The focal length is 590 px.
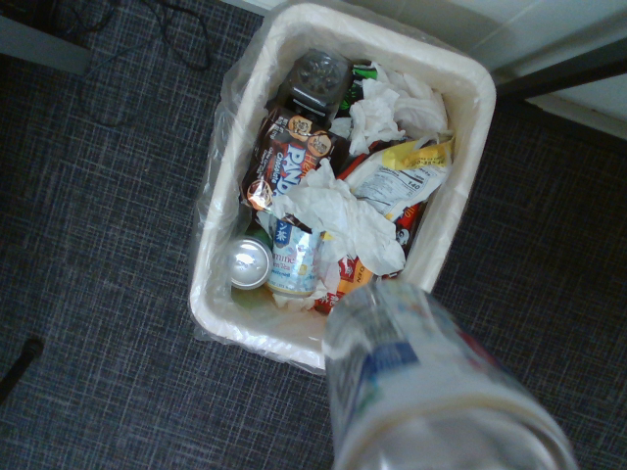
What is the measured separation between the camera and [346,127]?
583 mm

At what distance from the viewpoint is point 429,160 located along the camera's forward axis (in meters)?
0.526

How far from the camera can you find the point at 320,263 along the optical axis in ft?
2.002
